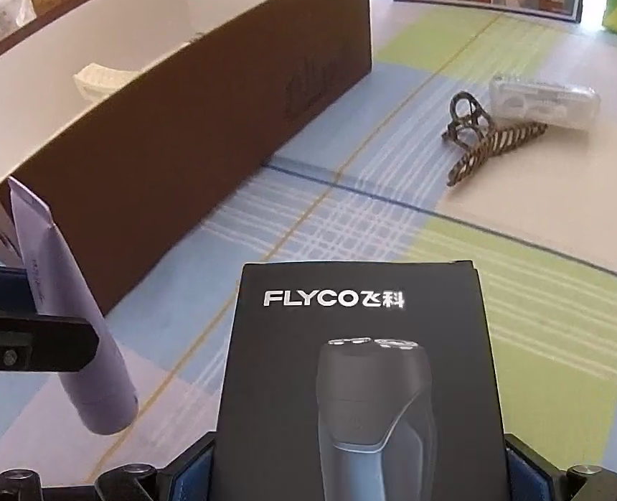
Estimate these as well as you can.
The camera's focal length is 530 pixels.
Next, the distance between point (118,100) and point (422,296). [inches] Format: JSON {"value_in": 8.2}
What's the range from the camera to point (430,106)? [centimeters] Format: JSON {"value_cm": 42.9}
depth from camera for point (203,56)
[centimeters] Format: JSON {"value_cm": 30.7}
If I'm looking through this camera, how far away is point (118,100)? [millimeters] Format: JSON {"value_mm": 270}
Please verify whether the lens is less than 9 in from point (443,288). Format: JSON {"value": true}
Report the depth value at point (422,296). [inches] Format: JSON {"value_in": 5.5}
